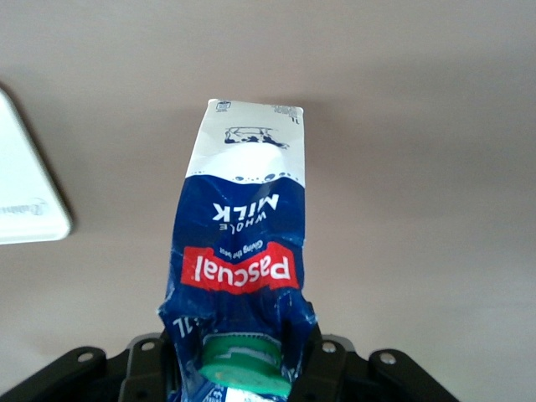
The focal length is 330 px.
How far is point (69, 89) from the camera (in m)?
0.358
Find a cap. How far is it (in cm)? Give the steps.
Pixel: (244, 363)
Endpoints: (202, 355), (280, 367)
Size in the image = √((280 − 202)² + (367 − 355)²) = 79 px
Physical size ≈ 2.9 cm
Depth = focal length × physical size / size in the image = 330 × 2.9 / 79 = 12.1 cm
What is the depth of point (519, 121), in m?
0.337
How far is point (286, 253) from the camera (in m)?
0.134
